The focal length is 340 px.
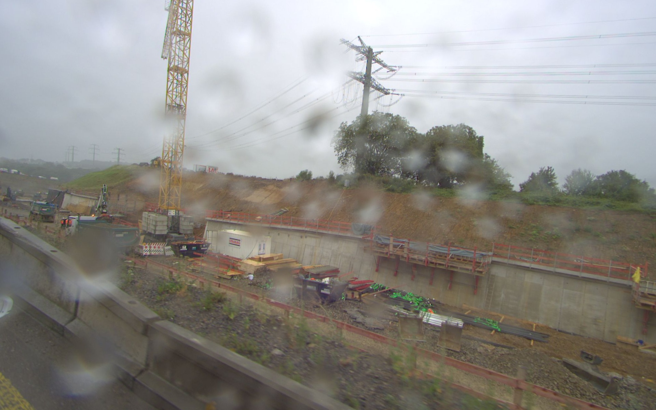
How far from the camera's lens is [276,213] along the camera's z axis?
49416mm

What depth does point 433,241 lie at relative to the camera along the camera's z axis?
3429 centimetres

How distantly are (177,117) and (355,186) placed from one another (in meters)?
25.6

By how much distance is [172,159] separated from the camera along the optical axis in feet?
123

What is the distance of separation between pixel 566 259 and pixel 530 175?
4902 centimetres

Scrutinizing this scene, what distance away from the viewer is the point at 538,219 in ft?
111

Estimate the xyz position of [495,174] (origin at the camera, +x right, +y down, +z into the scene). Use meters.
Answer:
(24.79, -5.67, 50.33)

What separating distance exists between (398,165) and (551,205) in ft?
114

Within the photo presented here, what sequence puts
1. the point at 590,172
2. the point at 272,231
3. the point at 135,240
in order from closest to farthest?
the point at 135,240 < the point at 272,231 < the point at 590,172

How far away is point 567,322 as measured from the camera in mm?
24913

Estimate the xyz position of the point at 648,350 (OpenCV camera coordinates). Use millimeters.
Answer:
(20129, 8302, 21295)

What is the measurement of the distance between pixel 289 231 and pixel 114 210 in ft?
188

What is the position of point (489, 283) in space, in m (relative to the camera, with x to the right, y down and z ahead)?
(13.37, 5.56, 28.25)

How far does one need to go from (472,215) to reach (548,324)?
45.9 ft

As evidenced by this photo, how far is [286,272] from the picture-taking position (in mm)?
30818

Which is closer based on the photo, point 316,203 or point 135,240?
point 135,240

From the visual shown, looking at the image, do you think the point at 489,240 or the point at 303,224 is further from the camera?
the point at 303,224

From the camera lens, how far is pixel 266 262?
1291 inches

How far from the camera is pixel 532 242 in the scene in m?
30.9

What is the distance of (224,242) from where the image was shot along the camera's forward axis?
36931 millimetres

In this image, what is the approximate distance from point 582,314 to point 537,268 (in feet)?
13.4

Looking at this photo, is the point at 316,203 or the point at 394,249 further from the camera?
the point at 316,203

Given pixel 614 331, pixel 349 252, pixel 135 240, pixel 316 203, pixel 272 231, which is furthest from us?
pixel 316 203
